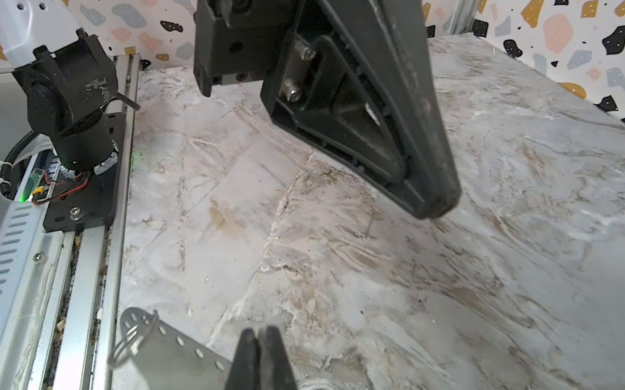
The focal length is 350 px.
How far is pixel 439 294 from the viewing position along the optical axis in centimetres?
34.9

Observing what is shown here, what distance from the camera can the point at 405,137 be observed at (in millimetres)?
113

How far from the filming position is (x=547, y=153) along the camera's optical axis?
51.1 centimetres

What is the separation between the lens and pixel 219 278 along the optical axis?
331 mm

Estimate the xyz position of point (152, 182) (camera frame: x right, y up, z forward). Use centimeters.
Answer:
(-19.6, 1.4, 40.2)

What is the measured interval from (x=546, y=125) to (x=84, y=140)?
63.1 cm

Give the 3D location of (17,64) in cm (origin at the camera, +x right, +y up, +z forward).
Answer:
(-27.7, 11.3, 27.8)

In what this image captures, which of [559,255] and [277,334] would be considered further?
[559,255]

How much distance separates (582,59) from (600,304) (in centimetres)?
46.0

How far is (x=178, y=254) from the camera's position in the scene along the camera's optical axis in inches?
13.43

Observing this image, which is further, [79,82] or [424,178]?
[79,82]

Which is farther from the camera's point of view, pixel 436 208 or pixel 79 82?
pixel 79 82

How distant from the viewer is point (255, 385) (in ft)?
0.253

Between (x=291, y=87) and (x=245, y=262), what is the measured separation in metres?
0.237

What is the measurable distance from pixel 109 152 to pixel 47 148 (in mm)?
98

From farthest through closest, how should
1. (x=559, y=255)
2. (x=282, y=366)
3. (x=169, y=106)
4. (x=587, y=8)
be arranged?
1. (x=587, y=8)
2. (x=169, y=106)
3. (x=559, y=255)
4. (x=282, y=366)

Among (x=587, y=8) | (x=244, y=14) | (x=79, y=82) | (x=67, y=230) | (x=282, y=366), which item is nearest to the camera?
(x=282, y=366)

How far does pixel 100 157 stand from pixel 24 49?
143 millimetres

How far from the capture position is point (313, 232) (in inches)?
14.92

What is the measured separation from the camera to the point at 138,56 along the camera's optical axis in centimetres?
62.3

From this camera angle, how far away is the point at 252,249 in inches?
14.04

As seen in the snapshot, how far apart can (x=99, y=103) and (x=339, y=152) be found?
32.6 cm

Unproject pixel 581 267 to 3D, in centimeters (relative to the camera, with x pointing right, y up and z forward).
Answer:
(25.2, -6.1, 38.8)
